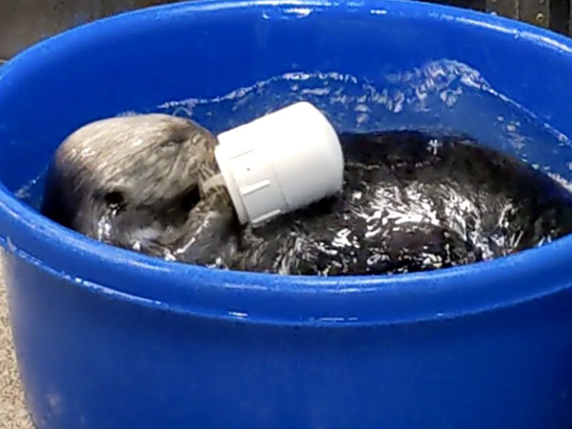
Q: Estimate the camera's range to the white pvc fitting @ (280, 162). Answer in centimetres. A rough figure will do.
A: It's about 175 cm away.
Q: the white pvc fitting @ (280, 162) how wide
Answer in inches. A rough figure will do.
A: I'd estimate 5 in.
